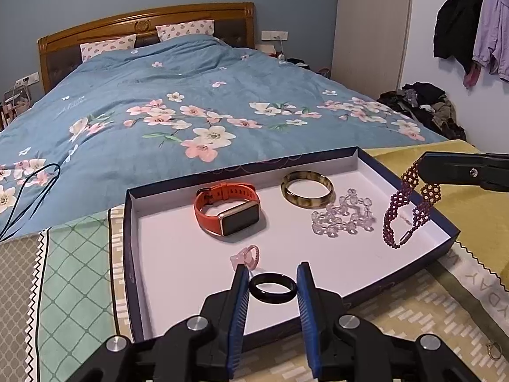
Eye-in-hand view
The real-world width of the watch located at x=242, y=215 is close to 62 mm.
